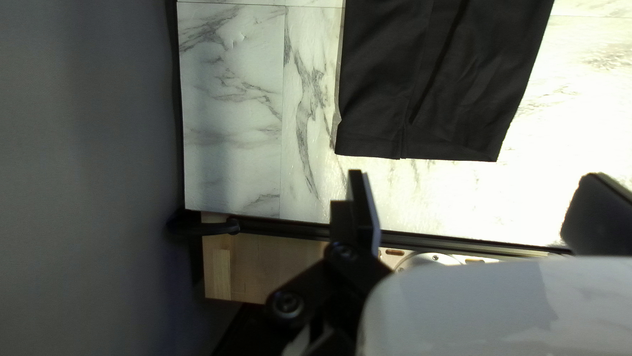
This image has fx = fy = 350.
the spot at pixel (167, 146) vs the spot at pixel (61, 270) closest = spot at pixel (61, 270)
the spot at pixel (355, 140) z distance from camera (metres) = 0.497
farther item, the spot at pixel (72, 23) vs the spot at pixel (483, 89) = spot at pixel (483, 89)
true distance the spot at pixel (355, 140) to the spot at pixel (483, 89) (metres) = 0.180
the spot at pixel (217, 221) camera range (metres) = 0.585
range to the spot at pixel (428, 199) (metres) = 0.526
